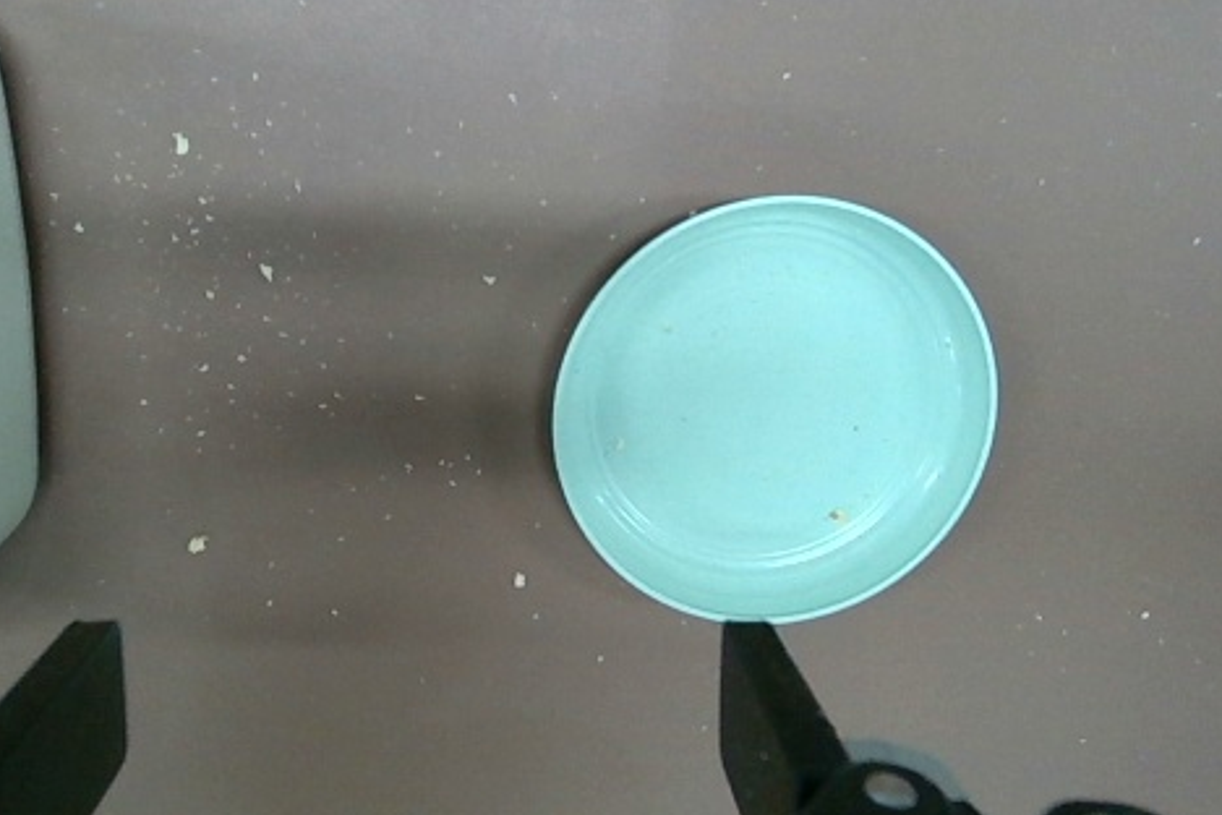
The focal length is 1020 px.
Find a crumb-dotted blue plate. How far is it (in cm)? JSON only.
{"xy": [774, 424], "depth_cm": 46.9}
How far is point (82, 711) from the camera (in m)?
0.135
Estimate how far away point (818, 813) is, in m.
0.101
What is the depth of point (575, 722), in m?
0.499
